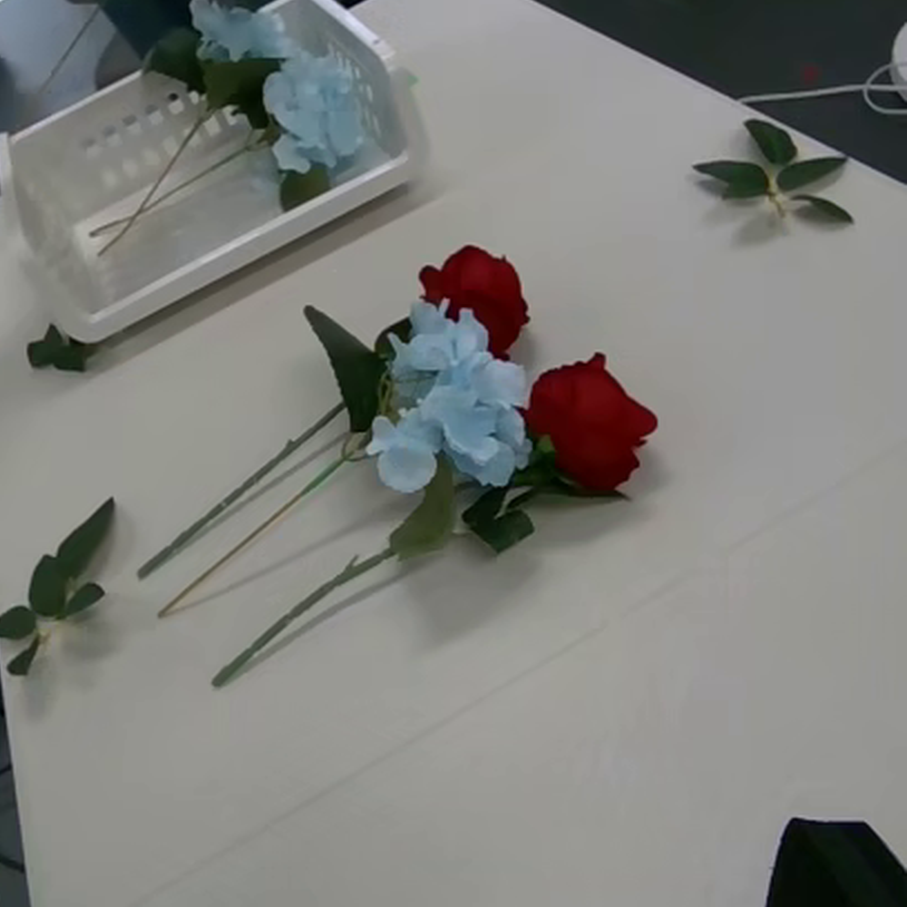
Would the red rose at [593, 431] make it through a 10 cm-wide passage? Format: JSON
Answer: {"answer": true}
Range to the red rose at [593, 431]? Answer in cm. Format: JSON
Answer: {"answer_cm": 51.0}
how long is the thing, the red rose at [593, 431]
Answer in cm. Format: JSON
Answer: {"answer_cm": 7.8}
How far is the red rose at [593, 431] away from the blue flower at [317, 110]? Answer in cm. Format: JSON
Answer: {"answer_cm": 42.7}
